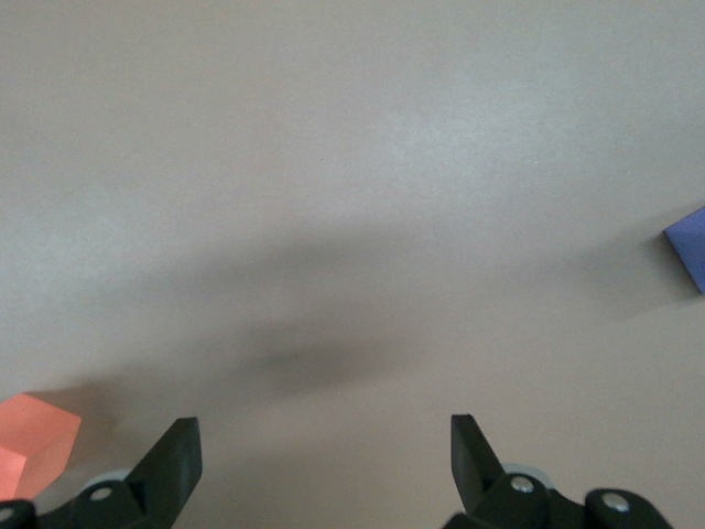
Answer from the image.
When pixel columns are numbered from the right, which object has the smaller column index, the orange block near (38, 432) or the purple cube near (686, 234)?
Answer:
the purple cube
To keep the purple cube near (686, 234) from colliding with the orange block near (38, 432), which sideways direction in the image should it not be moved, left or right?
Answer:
left
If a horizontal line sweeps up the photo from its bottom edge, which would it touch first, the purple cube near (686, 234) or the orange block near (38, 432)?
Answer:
the orange block
